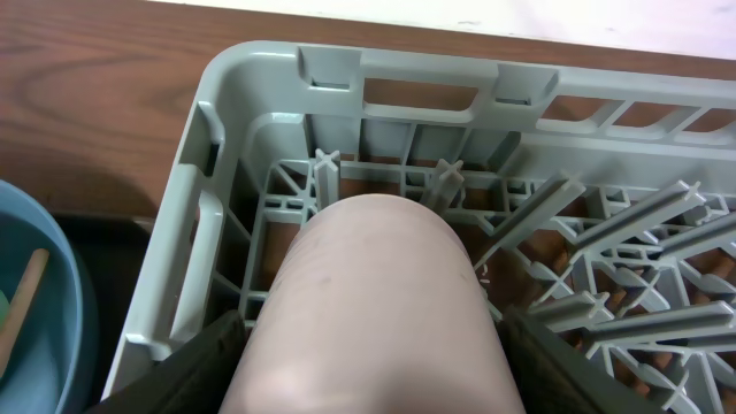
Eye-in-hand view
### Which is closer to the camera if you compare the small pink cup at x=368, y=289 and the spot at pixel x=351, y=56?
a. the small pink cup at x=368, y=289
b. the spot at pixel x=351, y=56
a. the small pink cup at x=368, y=289

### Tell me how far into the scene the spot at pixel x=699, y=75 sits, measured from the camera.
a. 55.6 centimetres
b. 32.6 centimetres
b. 32.6 centimetres

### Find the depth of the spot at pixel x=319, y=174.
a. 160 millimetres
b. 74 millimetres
a. 160 millimetres

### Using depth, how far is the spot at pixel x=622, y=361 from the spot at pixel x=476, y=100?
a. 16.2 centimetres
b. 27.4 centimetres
a. 16.2 centimetres

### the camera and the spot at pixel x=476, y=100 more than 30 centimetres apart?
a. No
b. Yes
a. No

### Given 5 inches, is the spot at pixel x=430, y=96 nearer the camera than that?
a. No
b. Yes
a. No

